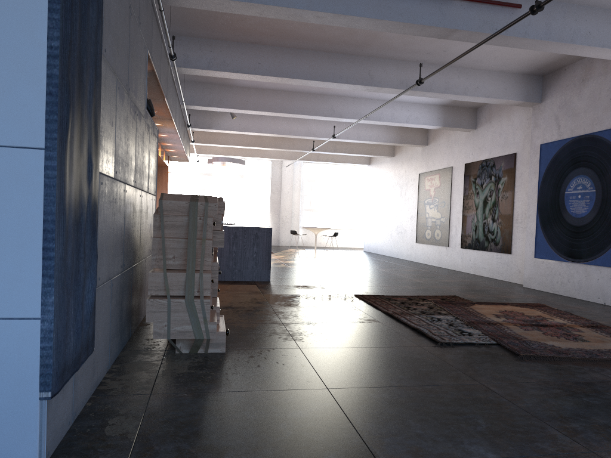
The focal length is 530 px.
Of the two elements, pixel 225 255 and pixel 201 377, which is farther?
pixel 225 255

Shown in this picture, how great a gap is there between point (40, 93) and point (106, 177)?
4.14 feet

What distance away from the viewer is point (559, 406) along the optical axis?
3.28 meters

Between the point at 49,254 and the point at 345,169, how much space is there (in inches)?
874

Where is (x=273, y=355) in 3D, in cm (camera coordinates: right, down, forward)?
(-44, 93, 425)

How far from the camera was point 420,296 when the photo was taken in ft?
26.7

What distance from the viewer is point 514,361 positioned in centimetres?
436

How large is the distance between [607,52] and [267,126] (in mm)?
9284

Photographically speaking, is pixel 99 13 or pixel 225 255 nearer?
pixel 99 13

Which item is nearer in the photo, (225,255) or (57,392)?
(57,392)

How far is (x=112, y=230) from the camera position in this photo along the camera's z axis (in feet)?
12.0

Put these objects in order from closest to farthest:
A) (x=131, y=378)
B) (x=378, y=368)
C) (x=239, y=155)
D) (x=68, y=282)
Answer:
(x=68, y=282) → (x=131, y=378) → (x=378, y=368) → (x=239, y=155)

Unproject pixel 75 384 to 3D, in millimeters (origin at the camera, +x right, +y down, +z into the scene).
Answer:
(-1314, 749, 2751)

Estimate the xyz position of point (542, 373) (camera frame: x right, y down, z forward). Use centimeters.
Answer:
(164, 101, 403)

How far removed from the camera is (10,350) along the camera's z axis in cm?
217

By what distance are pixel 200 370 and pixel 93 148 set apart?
174cm

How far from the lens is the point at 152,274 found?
3.99 m

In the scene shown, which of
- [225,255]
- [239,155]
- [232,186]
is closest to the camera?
[225,255]

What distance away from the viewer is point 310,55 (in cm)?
886

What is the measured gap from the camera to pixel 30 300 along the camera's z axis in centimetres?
218

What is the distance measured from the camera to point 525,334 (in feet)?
17.7

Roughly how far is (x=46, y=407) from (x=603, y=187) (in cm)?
822

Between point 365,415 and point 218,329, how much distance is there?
1.80m
